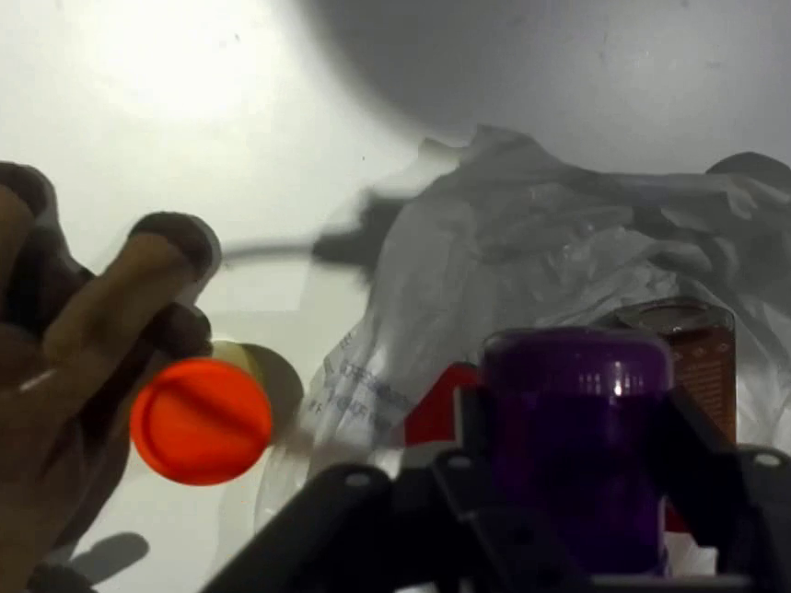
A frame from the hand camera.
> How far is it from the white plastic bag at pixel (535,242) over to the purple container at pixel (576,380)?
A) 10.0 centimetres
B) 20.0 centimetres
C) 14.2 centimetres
C
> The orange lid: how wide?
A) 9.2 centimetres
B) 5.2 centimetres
B
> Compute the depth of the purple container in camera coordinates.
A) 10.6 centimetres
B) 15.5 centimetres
B
